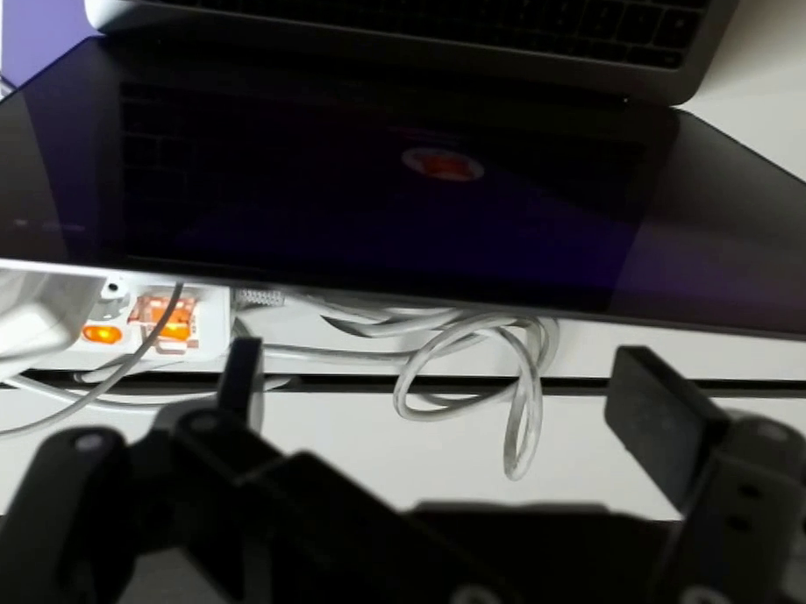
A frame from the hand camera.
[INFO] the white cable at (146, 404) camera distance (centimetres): 45.0
